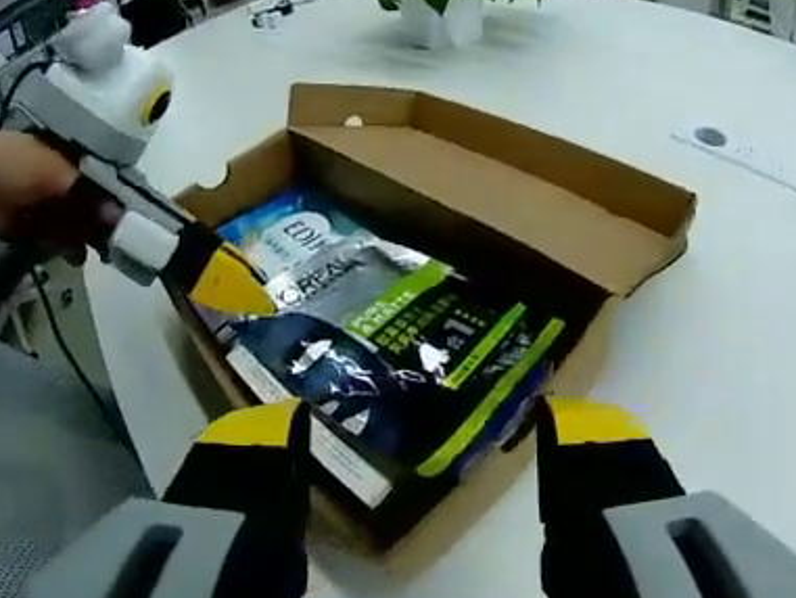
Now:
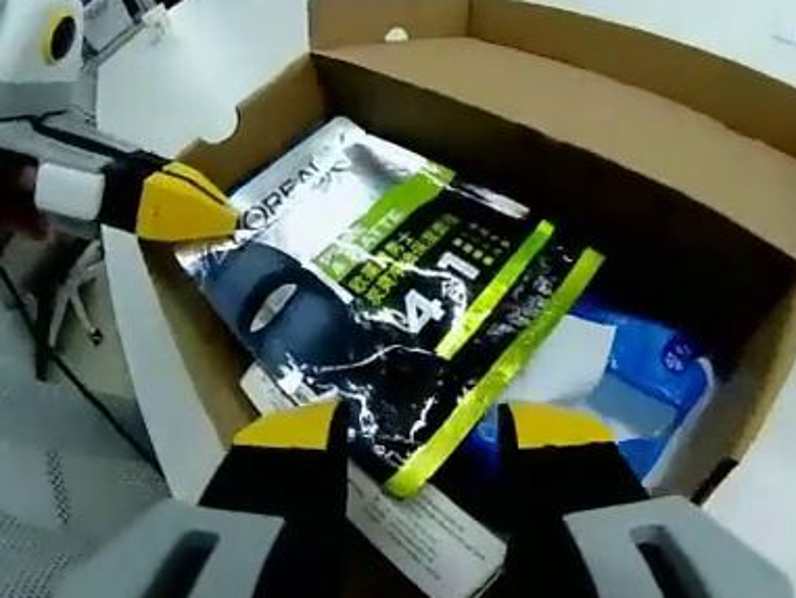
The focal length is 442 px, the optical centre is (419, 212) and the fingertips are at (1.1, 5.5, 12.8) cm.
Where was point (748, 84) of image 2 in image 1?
[627, 178]
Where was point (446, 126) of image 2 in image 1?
[383, 197]
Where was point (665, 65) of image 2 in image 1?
[562, 162]
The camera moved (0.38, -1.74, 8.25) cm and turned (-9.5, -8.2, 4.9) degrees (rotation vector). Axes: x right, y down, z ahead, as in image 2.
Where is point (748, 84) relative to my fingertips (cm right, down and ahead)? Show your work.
Match in image 1: (627, 178)
Lens distortion: too large to triangulate
Depth by eye ≈ 19.8 cm
Right of the camera ≈ 19.4 cm
Down from the camera ≈ -7.5 cm
From the fingertips = (right, down, depth) − fingertips = (19.4, -7.5, 19.8) − (1.1, 5.5, 12.8) = (18.3, -13.0, 7.0) cm
Would the fingertips close on that exact spot? no
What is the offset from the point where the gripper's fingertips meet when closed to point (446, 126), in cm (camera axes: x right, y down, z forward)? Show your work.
Match in image 1: (383, 197)
Lens distortion: small
With the camera's turn undone = (383, 197) rotated by (9.5, 8.2, -4.9) degrees = (442, 123)
Disparity in x = 442 − 446 = -4 px, too small to triangulate
Depth by eye ≈ 20.4 cm
Right of the camera = (x − centre x) × depth / focal length = (446 − 419) × 20.4 / 442 = 1.2 cm
Down from the camera = (y − centre y) × depth / focal length = (126 − 212) × 20.4 / 442 = -4.0 cm
From the fingertips = (right, down, depth) − fingertips = (1.2, -4.0, 20.4) − (1.1, 5.5, 12.8) = (0.1, -9.5, 7.6) cm
Would the fingertips close on that exact spot? no
